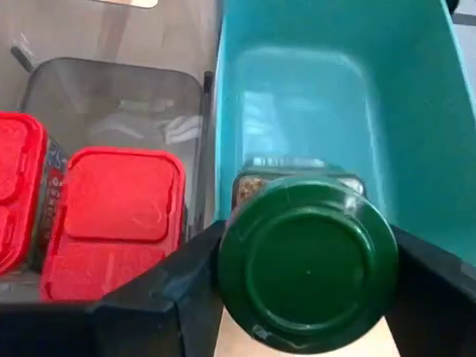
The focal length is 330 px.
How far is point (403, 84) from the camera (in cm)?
24.4
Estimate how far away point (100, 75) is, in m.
0.245
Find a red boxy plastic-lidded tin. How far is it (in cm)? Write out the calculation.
Pixel: (119, 217)
Opposite edges: (56, 222), (180, 230)
Apparent span = √((180 − 56)² + (230 − 222)²) = 124 px
Physical span ≈ 4.8 cm
Distance from the camera = focal length × physical span ÷ apparent span = 330 × 4.8 ÷ 124 = 12.8 cm
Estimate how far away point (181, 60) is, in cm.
26.4
